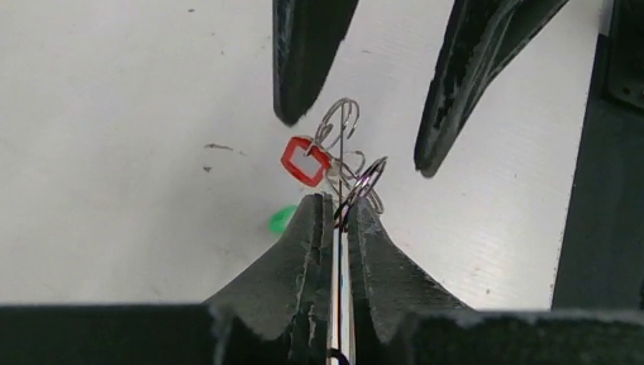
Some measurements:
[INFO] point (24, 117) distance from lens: 343 mm
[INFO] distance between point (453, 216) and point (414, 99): 85 mm
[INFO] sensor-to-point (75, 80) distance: 353 mm
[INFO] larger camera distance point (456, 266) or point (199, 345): point (456, 266)
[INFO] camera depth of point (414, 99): 380 mm
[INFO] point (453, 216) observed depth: 359 mm
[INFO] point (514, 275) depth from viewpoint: 351 mm
